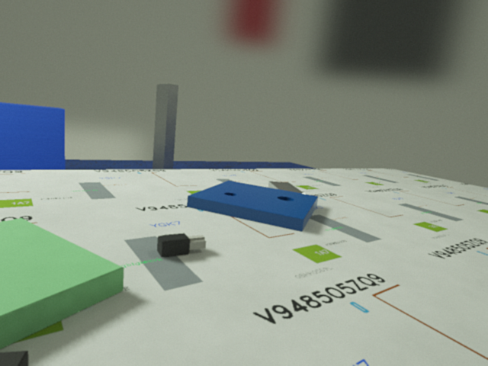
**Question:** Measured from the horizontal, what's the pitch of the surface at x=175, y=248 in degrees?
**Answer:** 90 degrees

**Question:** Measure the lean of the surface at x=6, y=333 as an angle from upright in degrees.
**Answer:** 0 degrees

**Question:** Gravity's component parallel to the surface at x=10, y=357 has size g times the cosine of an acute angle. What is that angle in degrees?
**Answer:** 90 degrees

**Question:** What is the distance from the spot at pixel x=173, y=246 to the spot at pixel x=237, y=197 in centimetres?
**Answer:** 16.4 cm

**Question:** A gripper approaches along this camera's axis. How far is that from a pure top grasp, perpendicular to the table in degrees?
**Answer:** 79 degrees

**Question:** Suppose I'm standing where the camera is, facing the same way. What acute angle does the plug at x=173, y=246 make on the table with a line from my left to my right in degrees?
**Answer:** 29 degrees

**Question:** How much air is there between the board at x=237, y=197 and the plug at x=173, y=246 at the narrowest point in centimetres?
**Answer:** 9.9 cm

